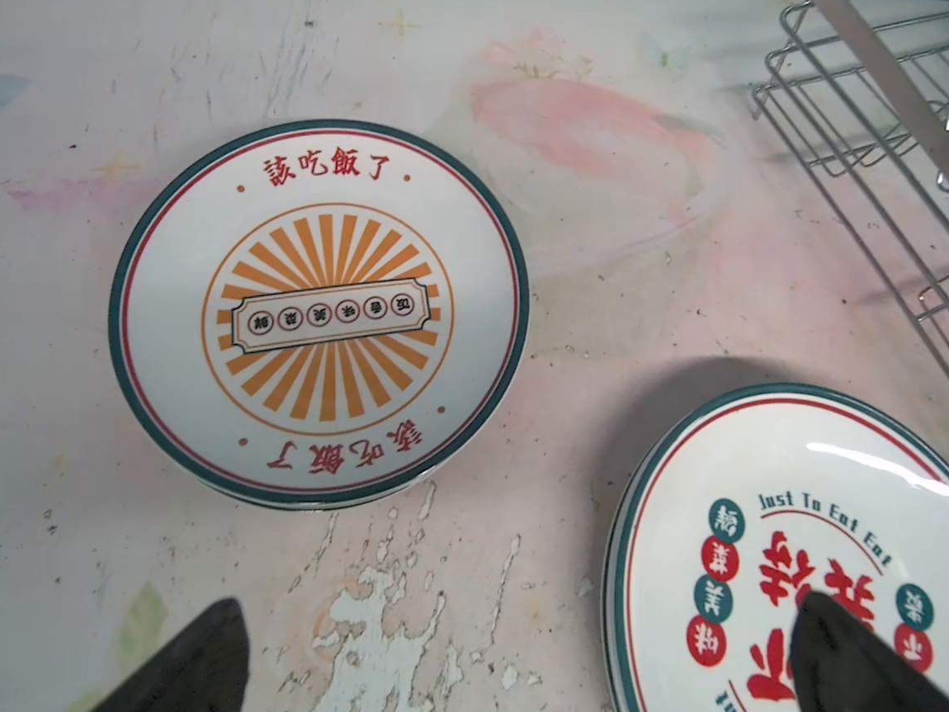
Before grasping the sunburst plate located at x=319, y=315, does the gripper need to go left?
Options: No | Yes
Yes
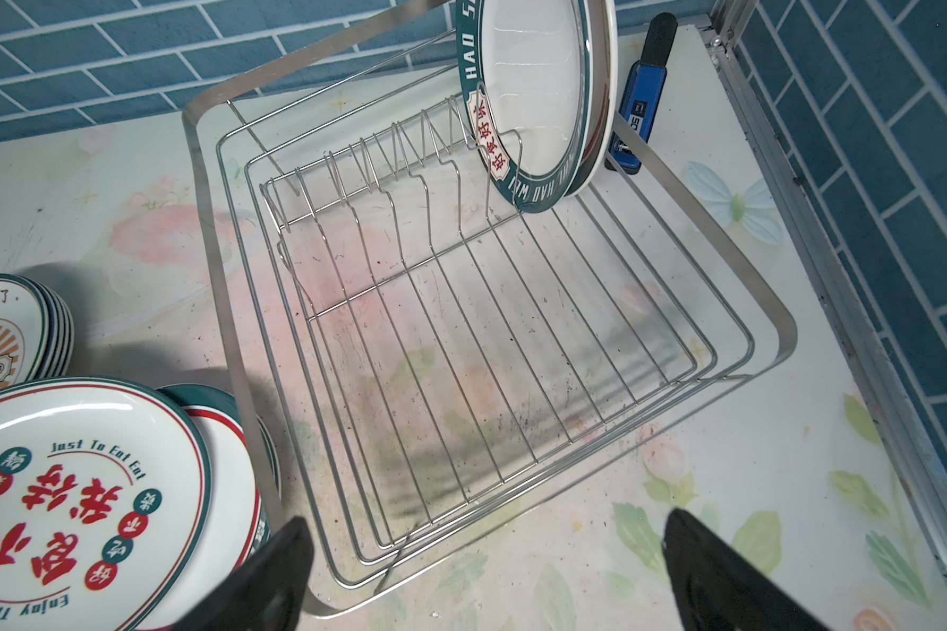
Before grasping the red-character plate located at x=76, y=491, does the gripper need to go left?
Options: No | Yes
Yes
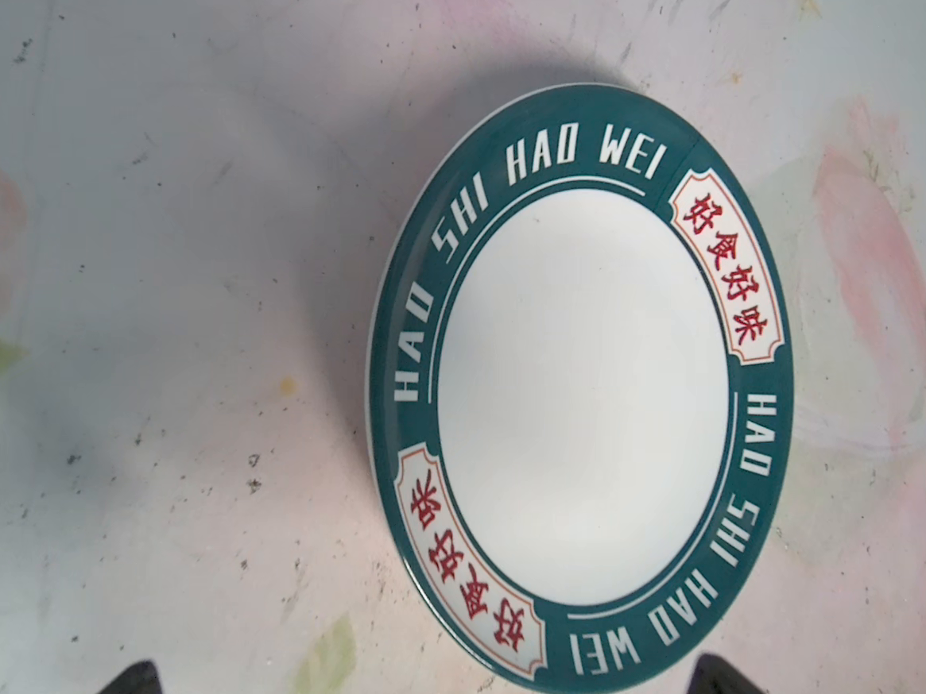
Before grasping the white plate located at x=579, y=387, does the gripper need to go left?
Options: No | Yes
No
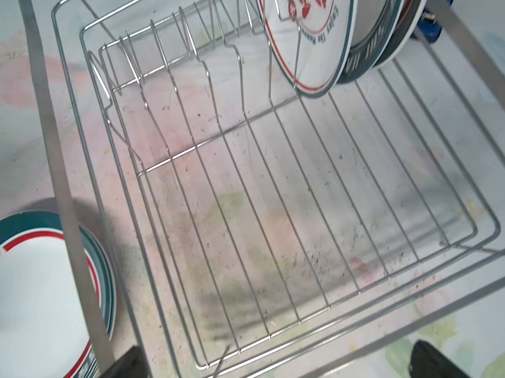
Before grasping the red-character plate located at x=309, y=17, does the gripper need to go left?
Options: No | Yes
No
